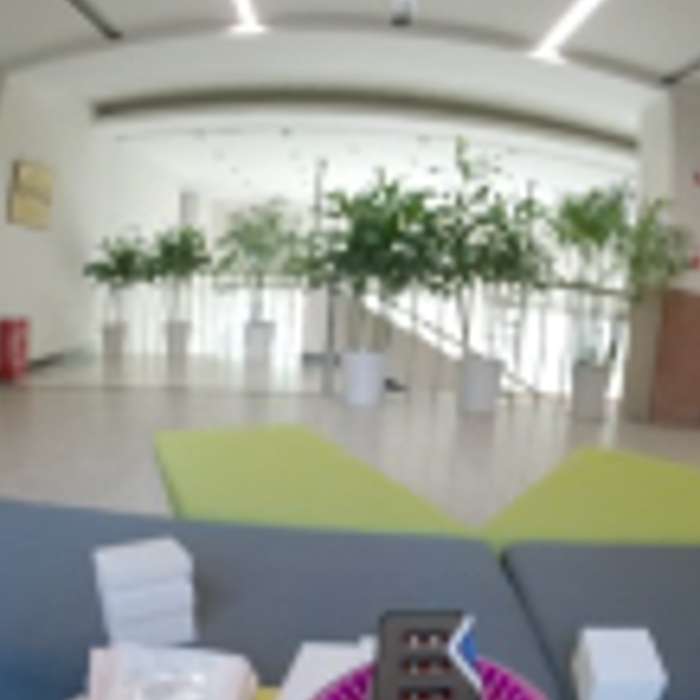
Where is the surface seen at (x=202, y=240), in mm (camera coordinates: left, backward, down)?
(1567, -5760, -1187)

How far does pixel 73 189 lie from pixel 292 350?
3.039 metres

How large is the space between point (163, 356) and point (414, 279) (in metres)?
3.316

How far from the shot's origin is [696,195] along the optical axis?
4.087m

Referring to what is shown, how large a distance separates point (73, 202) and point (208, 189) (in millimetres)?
2963

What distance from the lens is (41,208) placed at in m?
4.848

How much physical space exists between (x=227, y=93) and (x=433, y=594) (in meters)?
5.815

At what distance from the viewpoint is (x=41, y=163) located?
15.489 ft

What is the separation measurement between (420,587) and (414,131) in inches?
231.76

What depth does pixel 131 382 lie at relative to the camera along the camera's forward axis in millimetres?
4603

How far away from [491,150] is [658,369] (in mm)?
3292

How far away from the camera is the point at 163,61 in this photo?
452.0 centimetres

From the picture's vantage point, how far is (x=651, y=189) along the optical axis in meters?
4.395

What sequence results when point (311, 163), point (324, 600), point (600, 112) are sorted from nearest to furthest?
point (324, 600) → point (600, 112) → point (311, 163)

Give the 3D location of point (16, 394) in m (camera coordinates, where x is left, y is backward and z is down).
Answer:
(2.704, -3.933, 0.243)

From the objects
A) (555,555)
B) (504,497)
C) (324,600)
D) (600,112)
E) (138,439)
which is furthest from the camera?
(600,112)

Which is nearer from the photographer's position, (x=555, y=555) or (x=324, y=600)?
(x=324, y=600)

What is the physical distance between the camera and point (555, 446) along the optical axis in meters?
3.240

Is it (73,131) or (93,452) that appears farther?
(73,131)

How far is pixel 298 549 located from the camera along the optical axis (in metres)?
0.837

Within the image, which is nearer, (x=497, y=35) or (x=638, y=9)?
(x=638, y=9)

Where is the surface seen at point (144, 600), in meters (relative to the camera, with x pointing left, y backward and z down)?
(0.232, -0.541, 0.261)

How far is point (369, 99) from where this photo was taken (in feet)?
17.702
